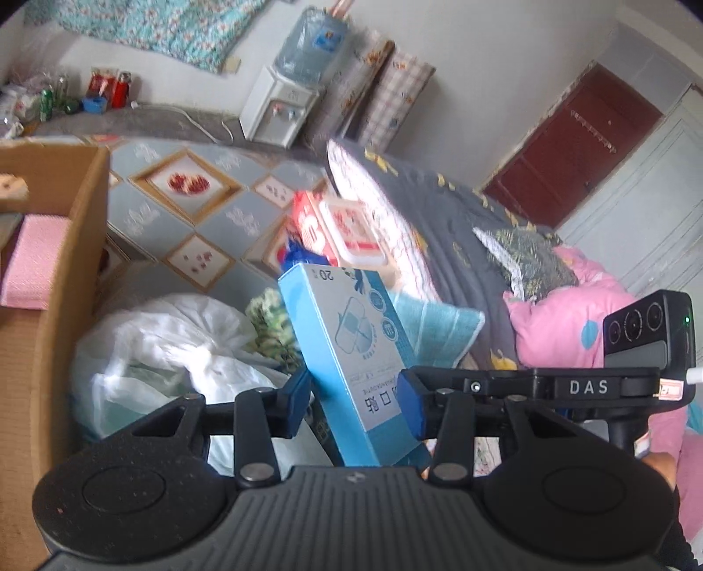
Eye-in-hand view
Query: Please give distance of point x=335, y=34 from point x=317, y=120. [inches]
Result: 20.9
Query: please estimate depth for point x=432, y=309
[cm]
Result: 27.8
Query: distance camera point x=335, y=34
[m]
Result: 1.109
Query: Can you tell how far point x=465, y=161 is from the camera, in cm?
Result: 240.8
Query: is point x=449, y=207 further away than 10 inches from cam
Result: Yes
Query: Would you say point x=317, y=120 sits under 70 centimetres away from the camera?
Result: No
